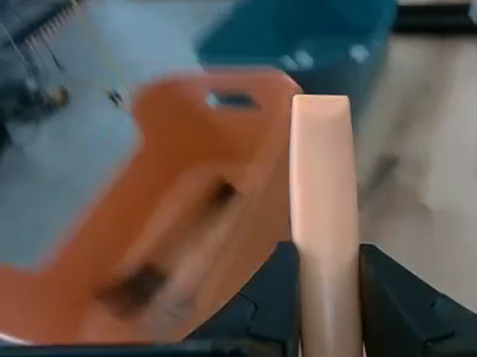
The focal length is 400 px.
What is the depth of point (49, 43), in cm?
329.2
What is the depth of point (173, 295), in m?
0.36
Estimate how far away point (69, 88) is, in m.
2.67
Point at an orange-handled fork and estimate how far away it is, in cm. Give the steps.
Position in the image: (323, 188)
Edge pixels: (299, 253), (358, 250)
Apparent size = √((358 - 299)² + (253 - 250)²) = 59 px
Real size ≈ 1.5 cm
Distance = focal length × real size / apparent size = 400 × 1.5 / 59 = 10.2 cm
